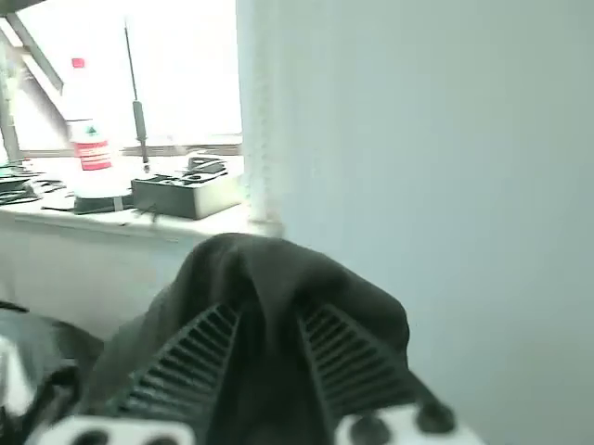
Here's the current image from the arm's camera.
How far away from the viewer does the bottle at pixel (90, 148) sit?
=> 1.052 meters
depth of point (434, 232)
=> 0.503 meters
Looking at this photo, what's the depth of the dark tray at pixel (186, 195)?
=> 0.753 meters
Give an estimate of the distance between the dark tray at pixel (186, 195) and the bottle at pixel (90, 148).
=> 0.456 meters
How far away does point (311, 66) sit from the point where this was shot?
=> 0.501 meters
